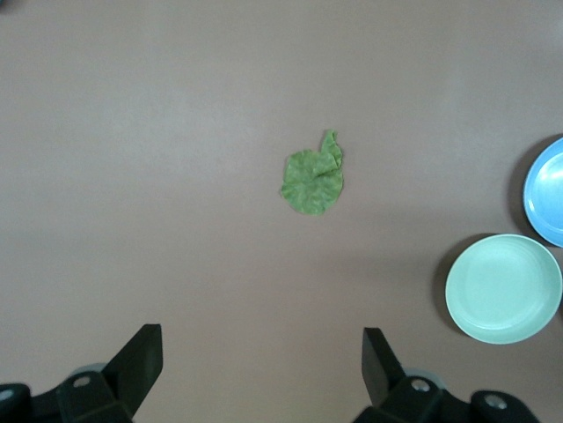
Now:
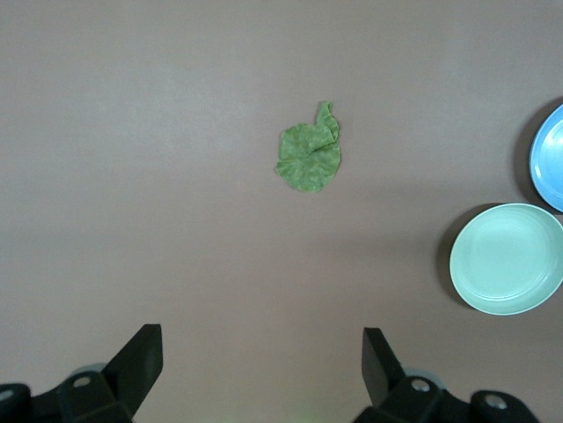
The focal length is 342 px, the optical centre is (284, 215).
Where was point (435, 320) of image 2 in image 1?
[430, 345]
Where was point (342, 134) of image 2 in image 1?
[345, 161]
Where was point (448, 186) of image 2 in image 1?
[445, 215]
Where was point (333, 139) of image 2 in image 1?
[337, 166]
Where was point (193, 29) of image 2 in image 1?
[208, 57]
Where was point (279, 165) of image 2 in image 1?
[283, 188]
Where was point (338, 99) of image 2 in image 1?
[342, 128]
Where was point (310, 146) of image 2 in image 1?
[314, 171]
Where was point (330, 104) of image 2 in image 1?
[334, 133]
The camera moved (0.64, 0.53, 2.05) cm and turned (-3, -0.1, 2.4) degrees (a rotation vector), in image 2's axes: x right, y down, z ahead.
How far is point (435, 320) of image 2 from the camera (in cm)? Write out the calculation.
In image 1: (430, 345)
Lens distortion: small
Without the rotation = (430, 345) rotated by (3, 0.1, -2.4) degrees = (433, 319)
Shift in x = 433 - 435 = -2 px, too small to triangulate
Depth by eye: about 62.5 cm
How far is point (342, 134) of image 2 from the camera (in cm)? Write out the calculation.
In image 1: (345, 161)
Lens distortion: small
Without the rotation = (345, 161) rotated by (3, 0.1, -2.4) degrees = (344, 140)
Shift in y = 140 - 134 = 6 px, too small to triangulate
Depth by eye: about 57.0 cm
